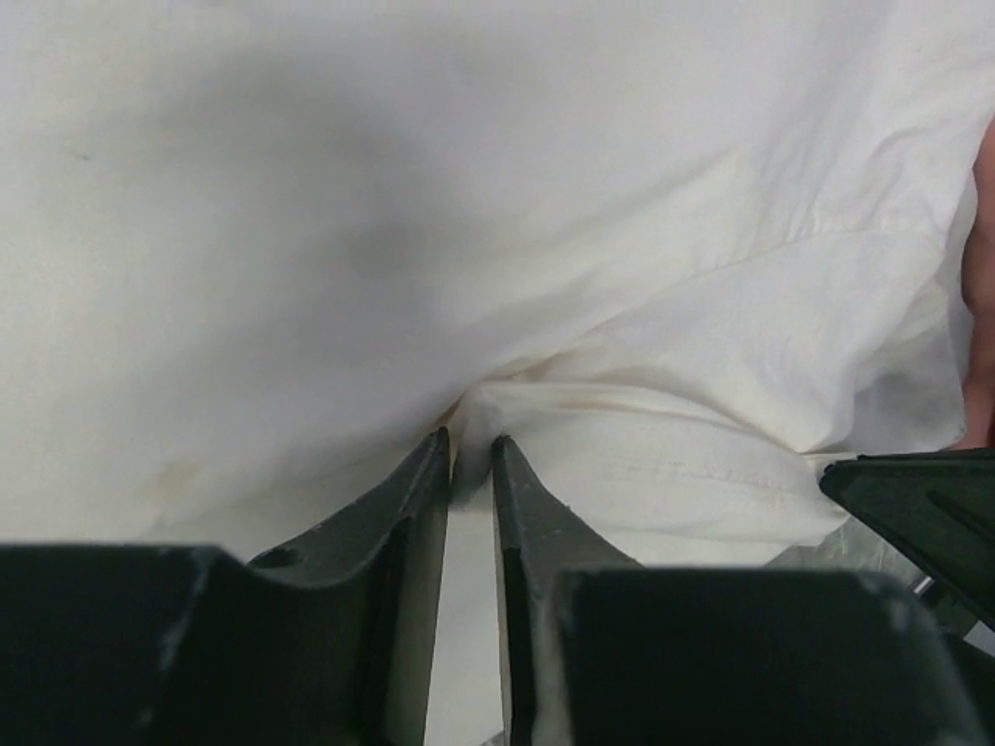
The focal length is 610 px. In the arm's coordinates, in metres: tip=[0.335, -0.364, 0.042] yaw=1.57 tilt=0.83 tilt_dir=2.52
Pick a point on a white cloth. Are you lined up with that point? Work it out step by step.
White cloth: at (647, 226)
Spot straight below the gripper: (428, 423)
Offset right in the image ~ 0.072 m
Offset up in the image ~ 0.054 m
Image right, in the arm's axes = (cos(yaw), sin(yaw)) = (cos(1.57), sin(1.57)) = (0.001, 1.000)
Image up, in the arm's axes = (-sin(yaw), cos(yaw)) = (-1.000, 0.001)
Move = offset right * image right + offset up * image up = 0.072 * (0.001, 1.000) + 0.054 * (-1.000, 0.001) = (-0.054, 0.072) m
New position = tip + move = (0.335, -0.364) + (-0.054, 0.072) = (0.281, -0.292) m
Distance to move = sqrt((-0.054)**2 + 0.072**2) = 0.090 m
Lined up (within 0.02 m)? 0.090 >= 0.02, so no
